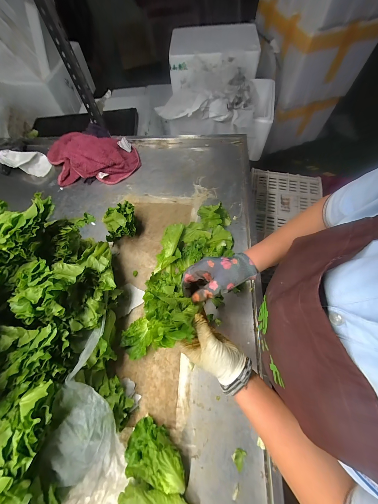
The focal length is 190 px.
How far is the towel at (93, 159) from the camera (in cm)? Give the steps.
Edges: (48, 160), (139, 155)
Real size ≈ 30.5 cm
Size in the image = sqrt((139 - 48)^2 + (160 - 155)^2) = 91 px
Distance = focal length * real size / size in the image = 190 * 30.5 / 91 = 63.7 cm
